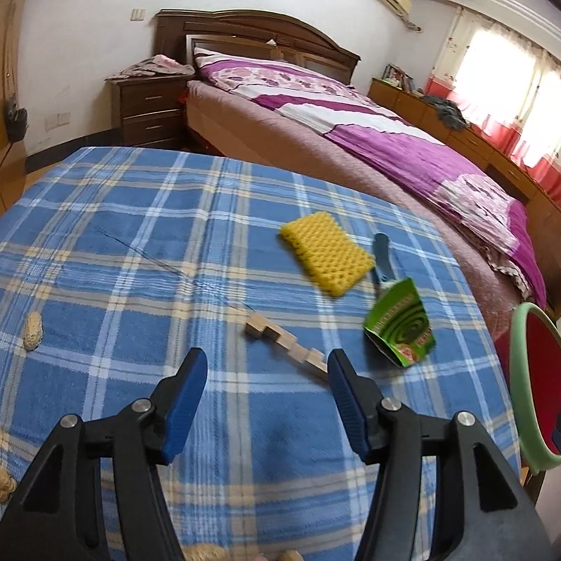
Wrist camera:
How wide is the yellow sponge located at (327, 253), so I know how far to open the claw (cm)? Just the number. 8.0
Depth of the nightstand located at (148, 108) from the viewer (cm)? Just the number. 114.3
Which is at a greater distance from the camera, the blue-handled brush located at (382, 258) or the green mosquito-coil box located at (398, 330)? blue-handled brush
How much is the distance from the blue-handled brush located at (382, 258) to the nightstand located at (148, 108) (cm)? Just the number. 155.7
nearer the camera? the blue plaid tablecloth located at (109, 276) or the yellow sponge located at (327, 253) blue plaid tablecloth
